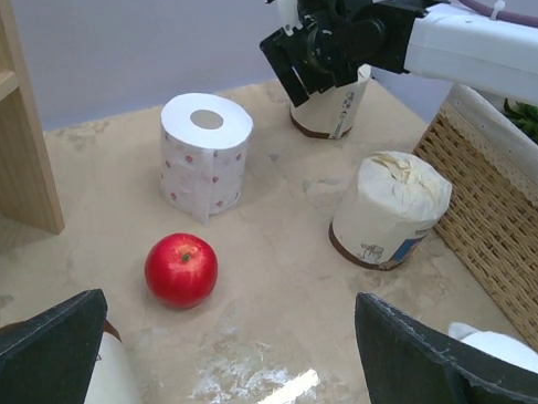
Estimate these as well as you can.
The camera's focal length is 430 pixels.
Query: If the gripper slid straight sideways into the red apple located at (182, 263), which side of the red apple, as the camera sees it, would take the hit, left or right?
Result: right
Query: Which way, left or right, would I slide the gripper in a photo edit to move it toward the red apple?
Result: left
Query: Should an alarm that triggers when the cream-wrapped paper towel roll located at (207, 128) is right of the gripper in the camera view stay silent?
Result: yes
